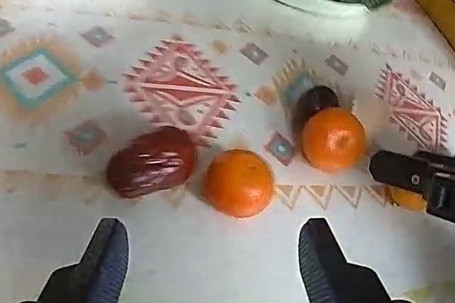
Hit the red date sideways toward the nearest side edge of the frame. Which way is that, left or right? left
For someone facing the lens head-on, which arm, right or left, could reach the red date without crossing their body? right
